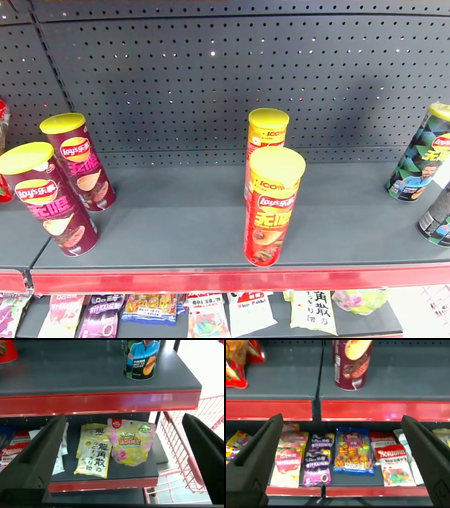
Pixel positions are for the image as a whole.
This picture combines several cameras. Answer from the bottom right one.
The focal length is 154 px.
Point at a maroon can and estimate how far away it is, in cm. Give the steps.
Position in the image: (351, 363)
Opposite edges: (334, 365), (368, 365)
Span in the image = 368 - 334 = 34 px
True span ≈ 6.3 cm
Depth = focal length · true span / span in the image = 154 · 6.3 / 34 = 28.5 cm
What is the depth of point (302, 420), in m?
0.296
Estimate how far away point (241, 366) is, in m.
0.340
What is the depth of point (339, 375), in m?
0.294
